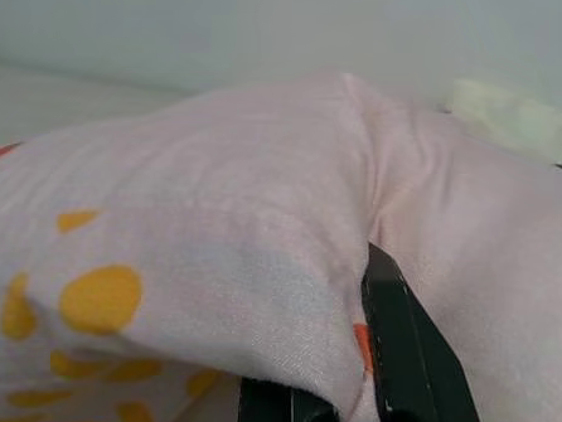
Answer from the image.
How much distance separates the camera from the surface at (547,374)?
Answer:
84 mm.
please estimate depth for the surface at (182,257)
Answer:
73 mm.
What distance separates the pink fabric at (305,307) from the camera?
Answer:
69 mm.
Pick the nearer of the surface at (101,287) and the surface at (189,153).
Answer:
The surface at (101,287).
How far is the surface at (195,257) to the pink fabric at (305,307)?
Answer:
17 mm.
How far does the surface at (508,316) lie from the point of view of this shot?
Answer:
92 mm.
